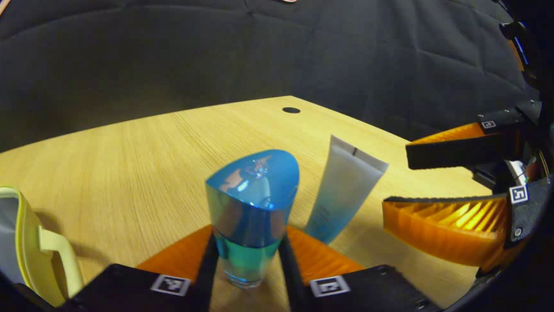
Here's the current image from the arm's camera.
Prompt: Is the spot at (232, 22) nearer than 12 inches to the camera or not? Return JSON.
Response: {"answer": false}

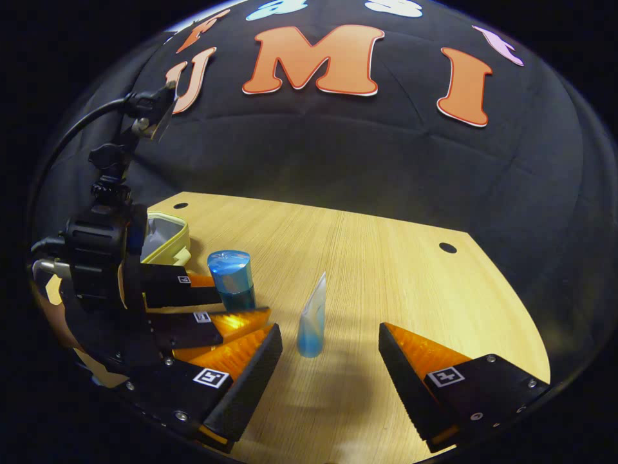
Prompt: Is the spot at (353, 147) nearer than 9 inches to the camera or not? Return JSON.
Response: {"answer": false}

